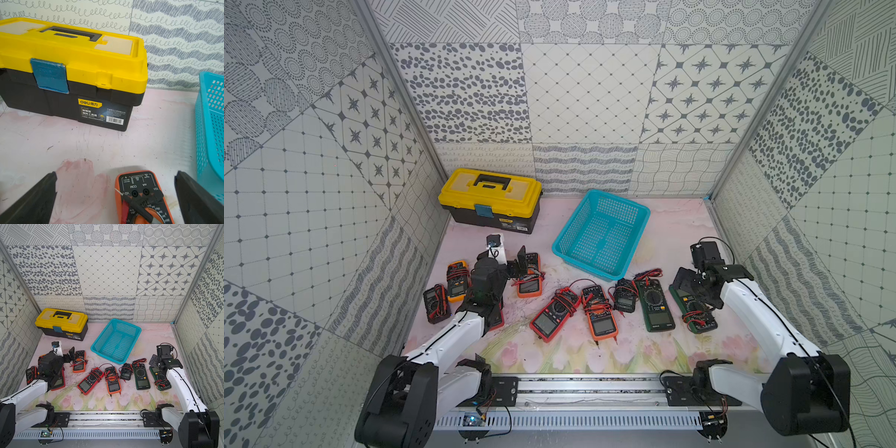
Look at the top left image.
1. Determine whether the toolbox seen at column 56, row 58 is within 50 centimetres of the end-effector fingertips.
Yep
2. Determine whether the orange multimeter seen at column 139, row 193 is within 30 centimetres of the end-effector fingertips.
Yep
